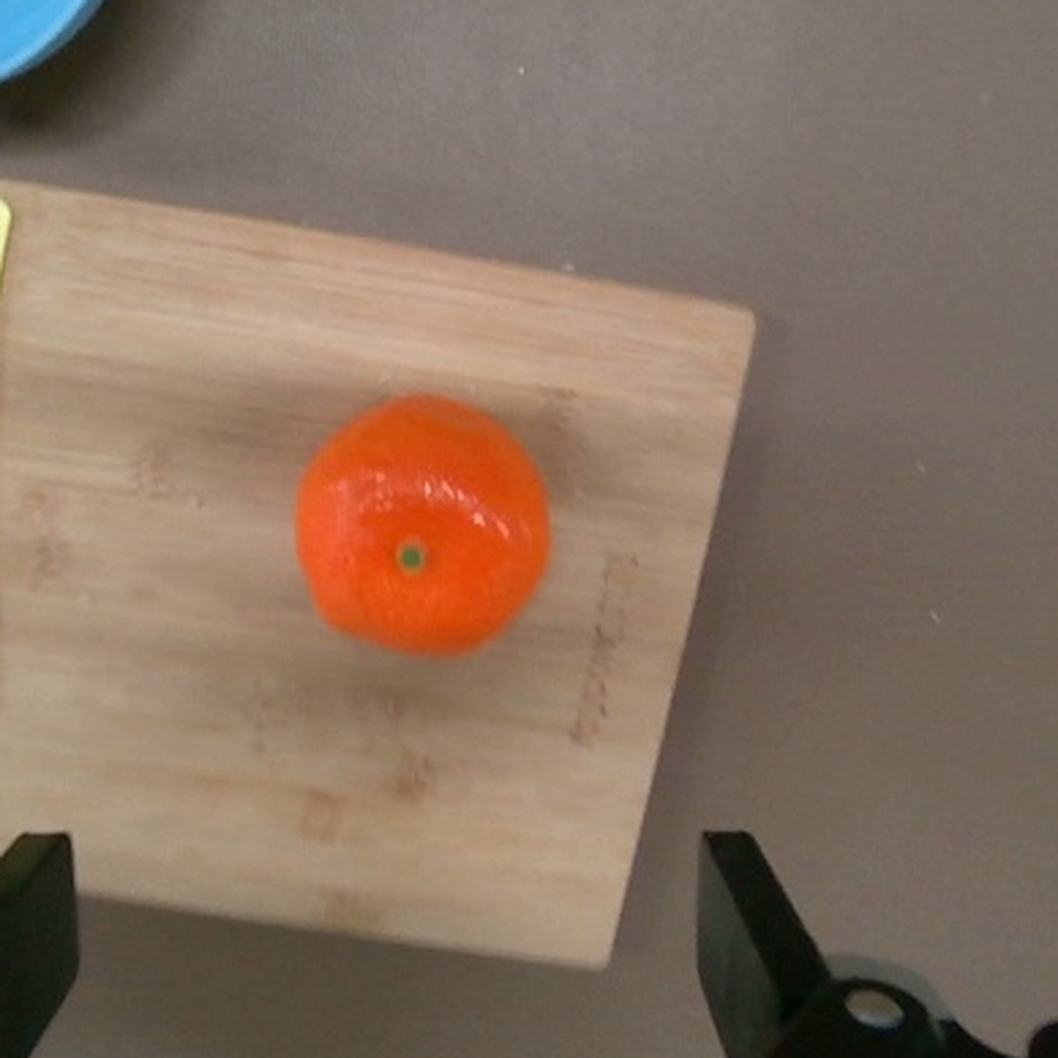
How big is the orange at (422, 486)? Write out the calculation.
Real size ≈ 7.2 cm
Opposite edges: (422, 396), (422, 653)
Size in the image = 653 - 396 = 257 px
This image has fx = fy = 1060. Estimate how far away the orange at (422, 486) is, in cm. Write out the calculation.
Distance = focal length · real size / size in the image = 1060 · 7.2 / 257 = 29.7 cm
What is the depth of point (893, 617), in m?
0.361
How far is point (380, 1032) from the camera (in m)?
0.392
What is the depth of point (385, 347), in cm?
32.8
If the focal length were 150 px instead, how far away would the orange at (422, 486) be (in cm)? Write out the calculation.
Distance = focal length · real size / size in the image = 150 · 7.2 / 257 = 4.2 cm
